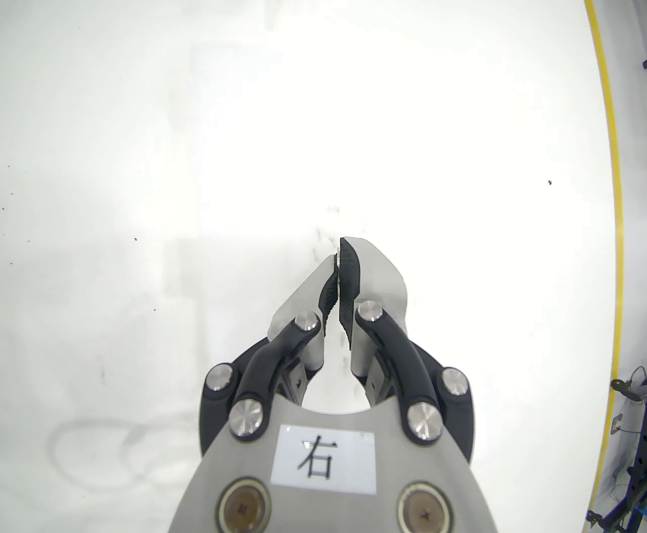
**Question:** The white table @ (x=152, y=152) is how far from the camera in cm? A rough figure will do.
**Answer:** about 14 cm

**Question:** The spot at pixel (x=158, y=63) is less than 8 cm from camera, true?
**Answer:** nope

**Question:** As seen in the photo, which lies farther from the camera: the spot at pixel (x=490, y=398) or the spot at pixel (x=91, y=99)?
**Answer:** the spot at pixel (x=490, y=398)

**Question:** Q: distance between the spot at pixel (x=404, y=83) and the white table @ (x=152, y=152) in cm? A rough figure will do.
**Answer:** about 17 cm

